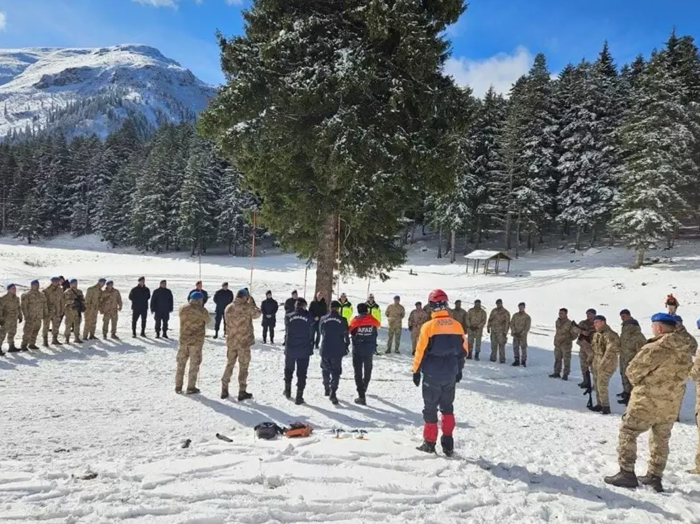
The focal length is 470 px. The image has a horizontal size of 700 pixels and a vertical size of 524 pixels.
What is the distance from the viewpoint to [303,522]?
449cm

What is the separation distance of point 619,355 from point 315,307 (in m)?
7.97

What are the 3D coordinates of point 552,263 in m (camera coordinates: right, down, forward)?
(17.24, 0.13, 40.88)

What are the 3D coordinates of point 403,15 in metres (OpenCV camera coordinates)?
(1.55, -7.24, 13.76)

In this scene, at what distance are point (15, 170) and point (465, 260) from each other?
7112cm

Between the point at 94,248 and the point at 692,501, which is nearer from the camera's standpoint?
the point at 692,501

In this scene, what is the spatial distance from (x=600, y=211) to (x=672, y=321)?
1567 inches

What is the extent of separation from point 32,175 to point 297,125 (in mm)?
74968

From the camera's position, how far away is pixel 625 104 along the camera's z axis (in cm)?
4735

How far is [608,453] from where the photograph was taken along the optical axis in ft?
23.8

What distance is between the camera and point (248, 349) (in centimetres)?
925

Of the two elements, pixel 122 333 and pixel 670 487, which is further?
pixel 122 333

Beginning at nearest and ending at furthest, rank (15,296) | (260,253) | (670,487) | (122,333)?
(670,487)
(15,296)
(122,333)
(260,253)

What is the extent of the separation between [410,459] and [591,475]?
7.82 ft

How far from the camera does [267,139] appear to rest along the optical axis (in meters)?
14.6

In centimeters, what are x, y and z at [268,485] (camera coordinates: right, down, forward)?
(-90, 246, 519)

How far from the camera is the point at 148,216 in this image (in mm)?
57015

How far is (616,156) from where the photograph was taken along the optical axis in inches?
1673

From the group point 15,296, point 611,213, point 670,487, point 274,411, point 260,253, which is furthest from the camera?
point 260,253

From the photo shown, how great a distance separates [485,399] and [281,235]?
961cm

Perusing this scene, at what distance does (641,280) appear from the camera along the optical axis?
1256 inches

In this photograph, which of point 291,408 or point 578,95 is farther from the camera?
point 578,95

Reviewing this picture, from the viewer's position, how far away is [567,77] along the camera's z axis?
50791 mm
